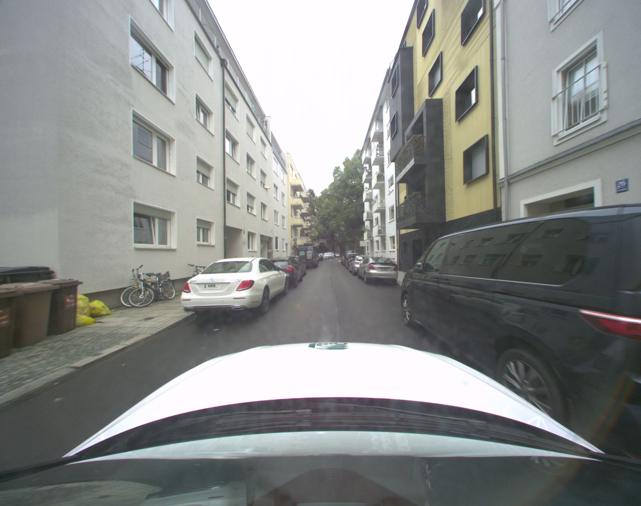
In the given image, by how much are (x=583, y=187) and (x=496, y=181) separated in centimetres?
291

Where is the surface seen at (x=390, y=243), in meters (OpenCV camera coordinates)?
(6.25, -0.80, 22.98)

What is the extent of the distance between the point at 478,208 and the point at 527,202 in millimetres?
2341

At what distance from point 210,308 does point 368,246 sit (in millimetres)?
33212

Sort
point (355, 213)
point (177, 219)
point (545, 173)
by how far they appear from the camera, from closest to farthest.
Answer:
point (545, 173) → point (177, 219) → point (355, 213)

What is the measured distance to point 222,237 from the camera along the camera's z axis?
13171mm

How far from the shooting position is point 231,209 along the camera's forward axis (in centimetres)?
1445

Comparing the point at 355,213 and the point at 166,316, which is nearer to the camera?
the point at 166,316

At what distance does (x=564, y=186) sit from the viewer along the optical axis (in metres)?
5.89

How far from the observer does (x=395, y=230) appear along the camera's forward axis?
20.9m

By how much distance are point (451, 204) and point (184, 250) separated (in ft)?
39.4

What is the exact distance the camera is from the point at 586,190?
5700mm

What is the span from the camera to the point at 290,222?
32466 mm

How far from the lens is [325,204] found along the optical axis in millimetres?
71318

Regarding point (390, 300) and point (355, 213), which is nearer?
point (390, 300)

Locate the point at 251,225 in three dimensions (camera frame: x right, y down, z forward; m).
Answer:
(-5.45, -1.90, 17.78)

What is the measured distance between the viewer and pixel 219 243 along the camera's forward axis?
12.9 meters

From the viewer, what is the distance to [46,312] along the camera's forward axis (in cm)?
441

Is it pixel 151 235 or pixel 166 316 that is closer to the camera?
pixel 166 316

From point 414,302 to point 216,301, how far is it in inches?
165

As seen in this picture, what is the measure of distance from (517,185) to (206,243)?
42.2 ft

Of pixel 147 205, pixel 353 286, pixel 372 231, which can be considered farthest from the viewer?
pixel 372 231

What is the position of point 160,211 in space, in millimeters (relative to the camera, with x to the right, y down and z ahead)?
(-6097, -1484, 8878)
